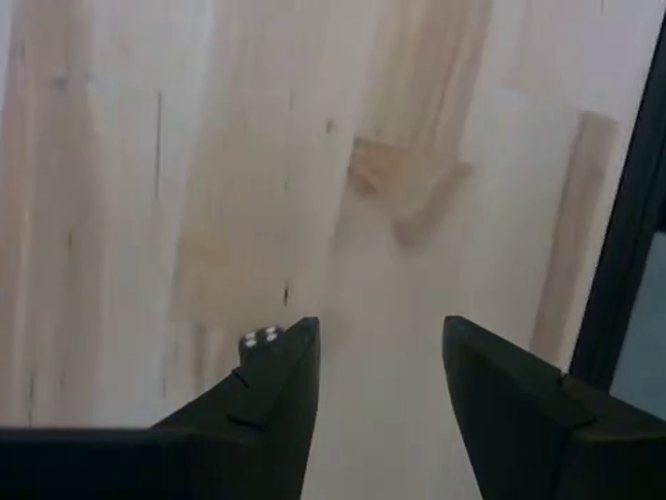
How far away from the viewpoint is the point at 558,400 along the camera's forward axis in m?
0.064

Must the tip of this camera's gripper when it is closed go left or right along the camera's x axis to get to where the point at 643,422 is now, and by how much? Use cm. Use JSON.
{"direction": "right", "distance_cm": 2.8}

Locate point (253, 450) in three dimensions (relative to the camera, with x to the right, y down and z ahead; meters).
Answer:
(-0.009, 0.024, 0.053)

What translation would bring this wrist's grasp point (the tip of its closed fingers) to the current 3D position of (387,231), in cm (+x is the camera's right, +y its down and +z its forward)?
(0.5, -2.6, 3.5)

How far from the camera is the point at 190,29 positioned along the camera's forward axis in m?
0.121

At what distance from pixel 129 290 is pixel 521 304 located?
5.11 inches

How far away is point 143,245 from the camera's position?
5.04 inches

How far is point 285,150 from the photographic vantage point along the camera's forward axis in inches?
5.21

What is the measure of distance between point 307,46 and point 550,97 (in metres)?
0.083

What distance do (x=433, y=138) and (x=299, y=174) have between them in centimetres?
4.5

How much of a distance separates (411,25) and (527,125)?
5.1cm

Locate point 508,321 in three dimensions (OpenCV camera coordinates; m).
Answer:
(0.063, 0.026, 0.160)

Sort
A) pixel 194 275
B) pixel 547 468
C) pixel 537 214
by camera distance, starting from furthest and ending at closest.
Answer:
pixel 537 214, pixel 194 275, pixel 547 468

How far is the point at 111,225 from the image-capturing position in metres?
0.125

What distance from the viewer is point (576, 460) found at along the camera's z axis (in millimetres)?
56

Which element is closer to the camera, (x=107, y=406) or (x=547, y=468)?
(x=547, y=468)

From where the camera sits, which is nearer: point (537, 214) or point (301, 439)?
point (301, 439)

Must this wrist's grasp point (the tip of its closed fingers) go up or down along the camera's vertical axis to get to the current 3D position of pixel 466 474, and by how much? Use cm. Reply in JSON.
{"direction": "down", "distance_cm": 6.5}

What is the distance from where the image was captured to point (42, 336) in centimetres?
12.6

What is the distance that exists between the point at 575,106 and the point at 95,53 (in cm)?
14.8

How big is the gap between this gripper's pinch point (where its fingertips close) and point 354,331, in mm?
39

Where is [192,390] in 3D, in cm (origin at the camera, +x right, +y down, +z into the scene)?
(-4.3, 4.3, 13.8)

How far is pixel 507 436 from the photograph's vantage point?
7.4 cm

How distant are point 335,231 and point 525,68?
0.269ft

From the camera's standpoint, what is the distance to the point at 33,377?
12.8 centimetres

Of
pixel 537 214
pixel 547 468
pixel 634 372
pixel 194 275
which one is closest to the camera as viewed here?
pixel 547 468

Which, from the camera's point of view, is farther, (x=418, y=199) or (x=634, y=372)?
(x=634, y=372)
